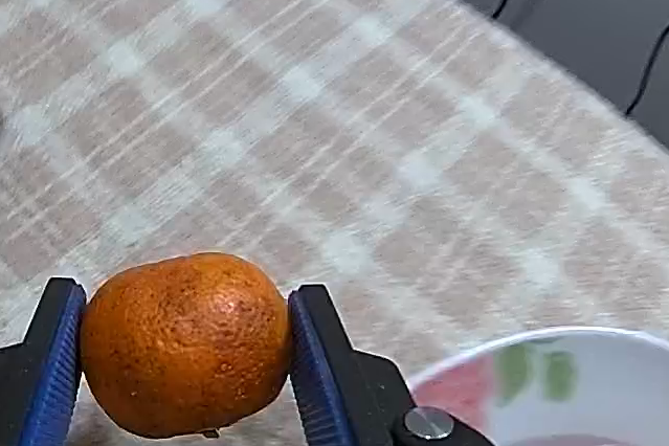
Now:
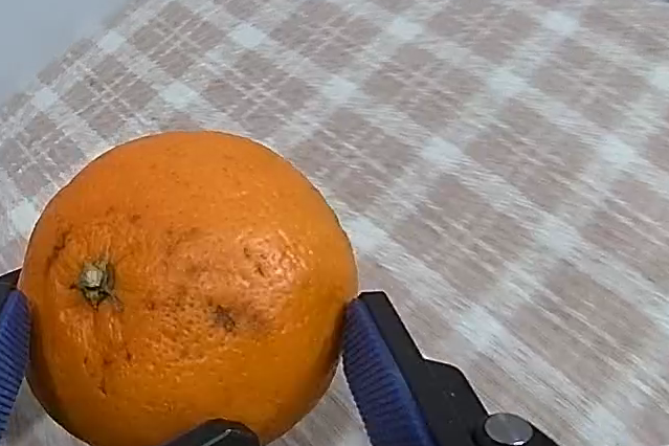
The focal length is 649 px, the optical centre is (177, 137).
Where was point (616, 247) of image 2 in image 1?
[84, 8]
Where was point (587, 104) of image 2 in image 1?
out of view
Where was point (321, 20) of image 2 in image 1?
out of view
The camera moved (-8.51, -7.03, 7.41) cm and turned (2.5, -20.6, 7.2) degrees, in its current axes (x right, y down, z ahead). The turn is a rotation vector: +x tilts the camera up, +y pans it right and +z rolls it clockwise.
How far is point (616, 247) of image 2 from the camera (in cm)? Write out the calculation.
Match in image 1: (84, 8)
Lens distortion: too large to triangulate
Depth by eye ~ 15.9 cm
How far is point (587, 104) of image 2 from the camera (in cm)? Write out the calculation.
Match in image 1: out of view, so can't triangulate
Depth by eye ~ 18.9 cm
